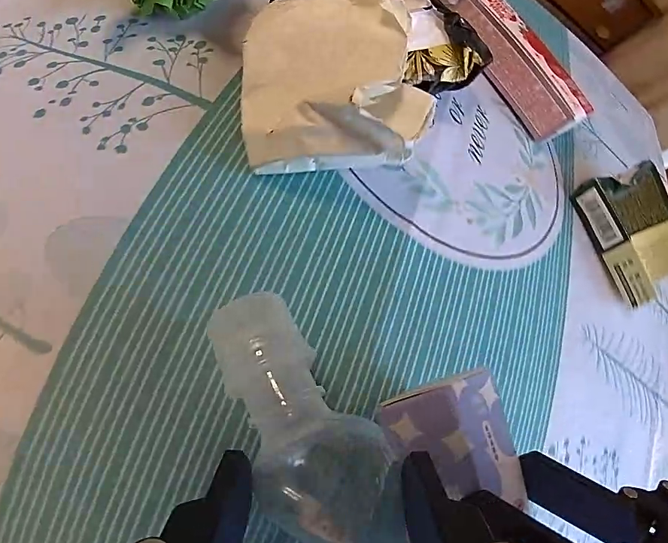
By how much does the camera's distance to the spot at pixel (253,56) exceed its distance to the bottle at (322,517) in cm? Just the number. 7.1
Please report the distance between the lens and the spot at pixel (326,498). Answer in cm. Just the number. 11.5
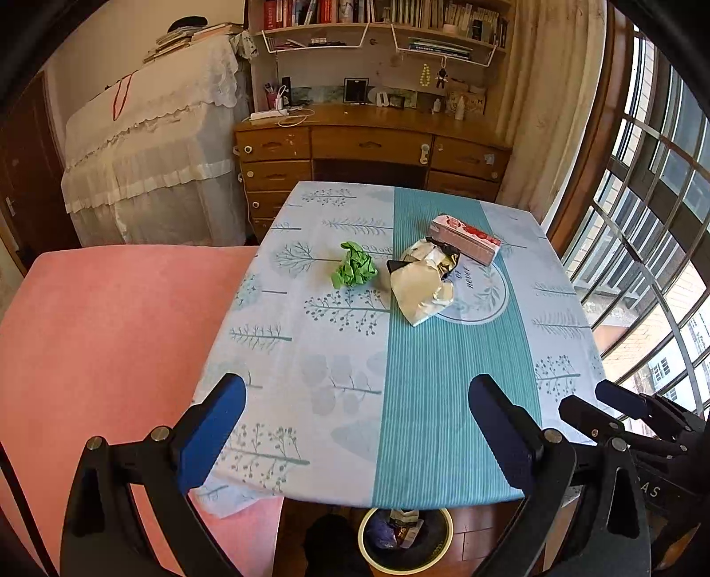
By how much does the camera's distance to the spot at pixel (573,294) exceed its distance to the cream crumpled bag at (422,284) in cm? Just the number. 7.4
Please report the distance between the lens and the pink carton at (466,240). Answer in cm. Just the number. 46.5
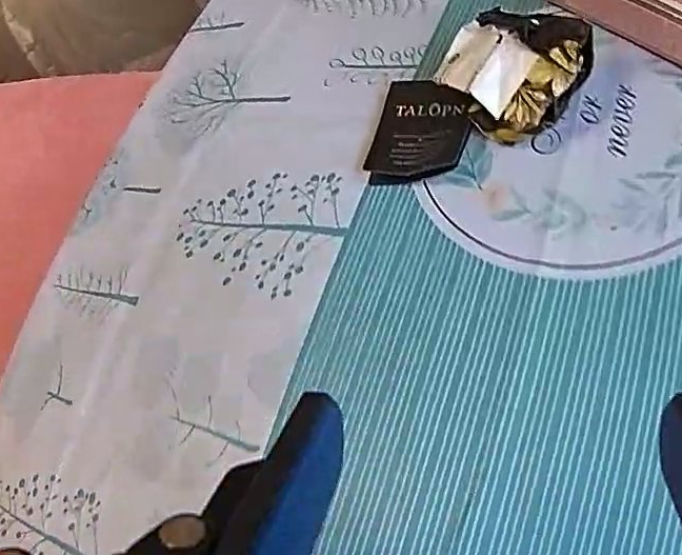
By how much does the camera's distance to the black packet at (421,133) exceed its distance to the wrapper at (526,75) in cm? Just the number. 5.0
Please report the distance between the lens and the carton at (653,1). Answer in cm. Just the number. 30.0
